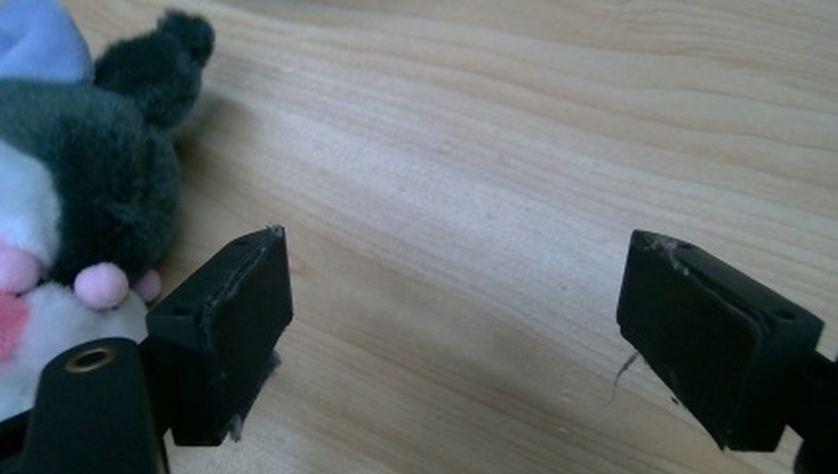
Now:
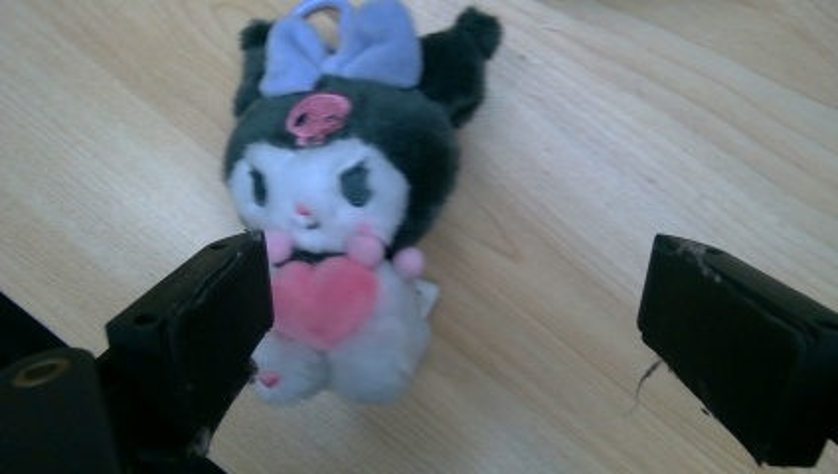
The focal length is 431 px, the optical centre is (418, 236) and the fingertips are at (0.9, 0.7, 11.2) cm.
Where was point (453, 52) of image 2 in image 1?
[143, 46]
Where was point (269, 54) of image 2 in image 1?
out of view
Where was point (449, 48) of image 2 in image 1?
[136, 43]
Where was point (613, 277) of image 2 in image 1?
[428, 265]
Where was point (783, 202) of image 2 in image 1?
[589, 141]
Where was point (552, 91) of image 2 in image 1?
[312, 93]
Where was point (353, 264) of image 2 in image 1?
out of view
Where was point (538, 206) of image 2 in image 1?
[320, 208]
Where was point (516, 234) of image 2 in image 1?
[300, 245]
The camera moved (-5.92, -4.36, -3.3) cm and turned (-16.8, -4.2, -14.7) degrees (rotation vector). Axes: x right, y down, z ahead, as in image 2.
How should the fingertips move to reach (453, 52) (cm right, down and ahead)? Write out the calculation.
Same point in image 1: (143, 46)
Lens distortion: small
Without the rotation = (143, 46) rotated by (16.8, 4.2, 14.7) degrees = (214, -197)
Parallax in y = -197 − 52 = -249 px
Pixels from centre = -197 − 236 = -433 px
Depth = (focal length × move down − pixels from centre × move ahead) ÷ parallax = (431 × (-4.36) − (-433) × (-3.3)) ÷ (-249) = (-1879.16 − 1428.9) ÷ (-249) = -3308.06 ÷ (-249) = 13.3 cm
Right of the camera = (x − centre x) × depth ÷ focal length = (453 − 418) × 13.3 ÷ 431 = 1.1 cm
Down from the camera = (y − centre y) × depth ÷ focal length = (52 − 236) × 13.3 ÷ 431 = -5.7 cm
From the fingertips = (right, down, depth) − fingertips = (1.1, -5.7, 13.3) − (0.9, 0.7, 11.2) = (0.2, -6.4, 2.1) cm
Would closing now pinch that exact spot? no
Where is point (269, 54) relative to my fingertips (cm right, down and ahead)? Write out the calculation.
Same point in image 1: out of view, so can't triangulate
Estimated depth ≈ 13.2 cm
Right of the camera = (x − centre x) × depth ÷ focal length = (269 − 418) × 13.2 ÷ 431 = -4.6 cm
Down from the camera = (y − centre y) × depth ÷ focal length = (54 − 236) × 13.2 ÷ 431 = -5.6 cm
From the fingertips = (right, down, depth) − fingertips = (-4.6, -5.6, 13.2) − (0.9, 0.7, 11.2) = (-5.5, -6.3, 2.0) cm
Would closing now pinch that exact spot? no
